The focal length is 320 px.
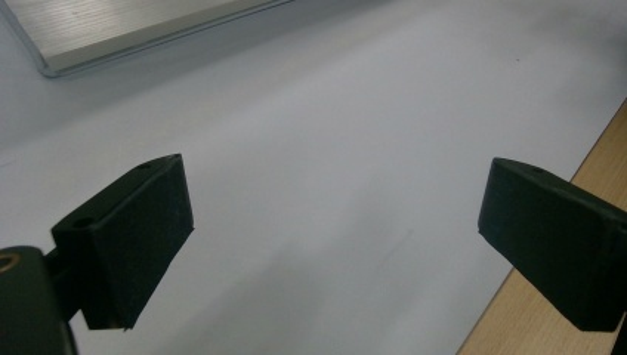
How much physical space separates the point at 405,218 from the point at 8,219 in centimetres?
18.4

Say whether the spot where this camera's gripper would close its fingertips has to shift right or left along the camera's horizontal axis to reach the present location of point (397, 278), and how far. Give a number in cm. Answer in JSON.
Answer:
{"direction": "right", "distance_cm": 2.8}

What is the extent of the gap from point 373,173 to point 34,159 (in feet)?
0.574

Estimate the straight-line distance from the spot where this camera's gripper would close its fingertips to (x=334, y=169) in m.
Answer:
0.066

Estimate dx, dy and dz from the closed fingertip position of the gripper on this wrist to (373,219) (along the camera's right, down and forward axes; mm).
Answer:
(20, 19, 50)

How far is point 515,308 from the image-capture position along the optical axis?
0.141 metres

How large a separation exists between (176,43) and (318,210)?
165 mm

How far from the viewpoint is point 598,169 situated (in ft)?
0.660

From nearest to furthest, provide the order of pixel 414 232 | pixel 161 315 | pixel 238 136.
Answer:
pixel 161 315
pixel 414 232
pixel 238 136

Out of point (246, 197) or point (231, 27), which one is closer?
point (246, 197)

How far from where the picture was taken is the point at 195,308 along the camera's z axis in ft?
0.419

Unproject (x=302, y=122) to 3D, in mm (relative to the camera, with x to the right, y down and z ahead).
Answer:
(-7, -34, 196)

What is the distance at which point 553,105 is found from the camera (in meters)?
0.236

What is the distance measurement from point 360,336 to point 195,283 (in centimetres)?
7.1

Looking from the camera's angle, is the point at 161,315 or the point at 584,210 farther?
the point at 161,315

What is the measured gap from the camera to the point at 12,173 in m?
0.154

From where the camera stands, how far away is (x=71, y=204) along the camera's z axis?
0.486 ft

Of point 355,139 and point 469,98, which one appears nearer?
point 355,139

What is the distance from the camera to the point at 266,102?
20.3cm

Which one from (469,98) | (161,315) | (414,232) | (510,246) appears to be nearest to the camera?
(510,246)

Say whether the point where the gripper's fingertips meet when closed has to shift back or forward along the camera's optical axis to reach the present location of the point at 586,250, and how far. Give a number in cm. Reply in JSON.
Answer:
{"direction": "back", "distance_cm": 4.6}

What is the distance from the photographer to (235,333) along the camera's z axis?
12.4cm

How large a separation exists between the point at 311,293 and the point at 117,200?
92 mm

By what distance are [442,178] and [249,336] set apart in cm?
13.0

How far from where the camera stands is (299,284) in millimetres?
138

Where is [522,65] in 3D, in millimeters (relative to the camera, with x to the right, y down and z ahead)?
(172, -92, 263)

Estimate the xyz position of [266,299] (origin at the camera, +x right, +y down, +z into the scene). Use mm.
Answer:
(-19, 50, 133)
